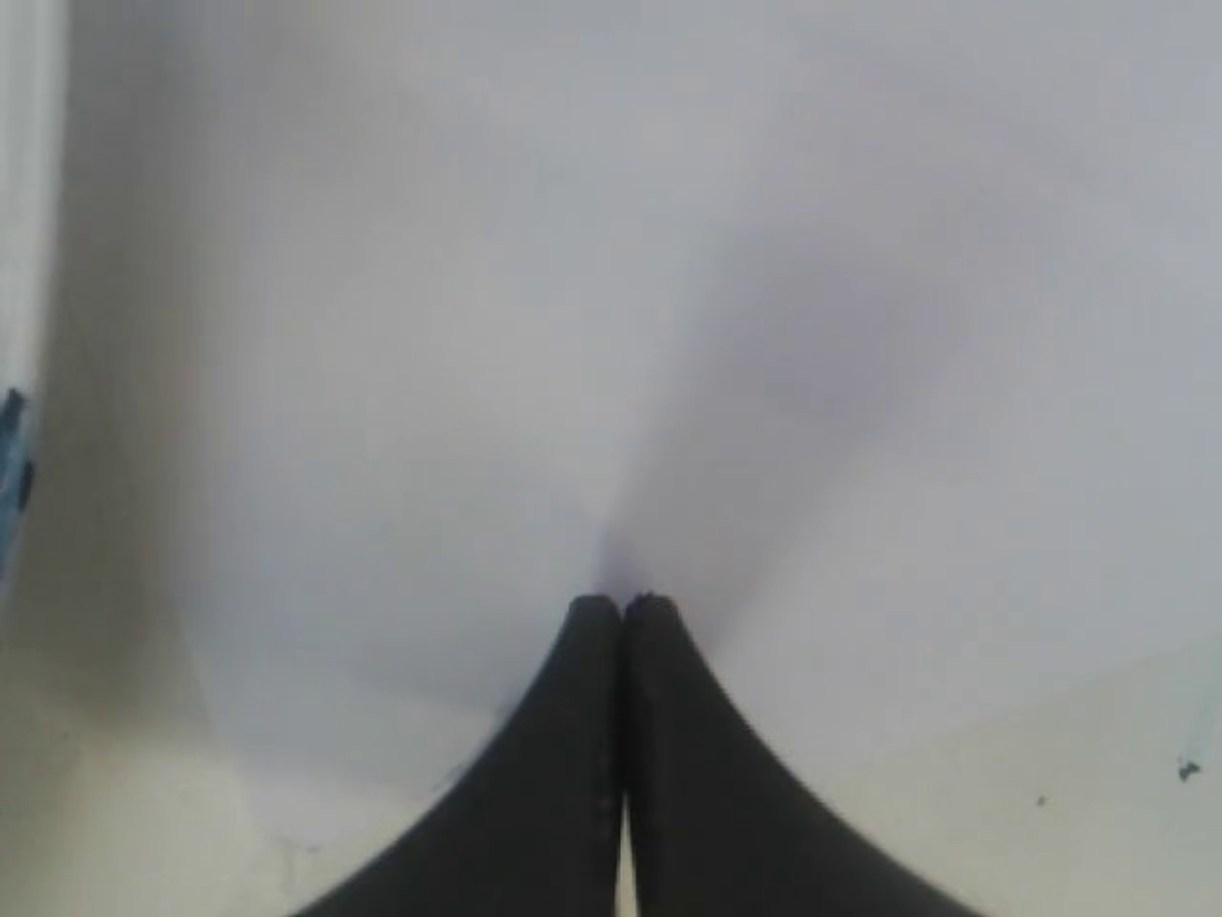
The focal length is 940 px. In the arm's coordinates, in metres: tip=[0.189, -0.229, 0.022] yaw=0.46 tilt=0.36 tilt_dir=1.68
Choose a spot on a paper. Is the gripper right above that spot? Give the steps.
Paper: pixel (799, 319)
Going straight down, the gripper lands at: (614, 657)
Error right in the image ≈ 0.024 m
Error up in the image ≈ 0.045 m
Image right, in the arm's axes = (cos(yaw), sin(yaw)) = (cos(0.46), sin(0.46)) = (0.896, 0.444)
Image up, in the arm's axes = (-sin(yaw), cos(yaw)) = (-0.444, 0.896)
Move = error right × image right + error up × image up = 0.024 × (0.896, 0.444) + 0.045 × (-0.444, 0.896) = (0.002, 0.051) m
Target = tip + move = (0.189, -0.229) + (0.002, 0.051) = (0.191, -0.178) m
Distance to move = √(0.002² + 0.051²) = 0.051 m
Lined up (within 0.02 m)? 0.051 ≥ 0.02, so no
